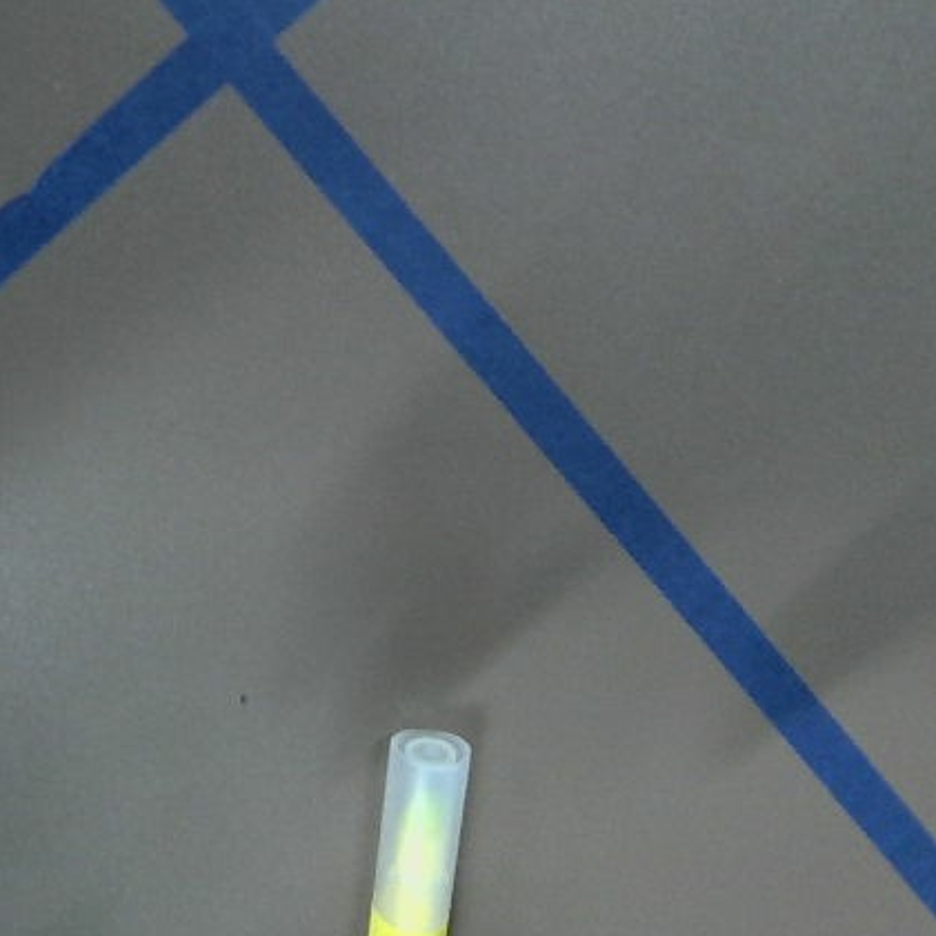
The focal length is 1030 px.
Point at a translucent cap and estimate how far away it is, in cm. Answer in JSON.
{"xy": [427, 772], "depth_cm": 19.4}
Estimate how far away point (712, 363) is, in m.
0.19
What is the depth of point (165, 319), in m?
0.19
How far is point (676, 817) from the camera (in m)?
0.21
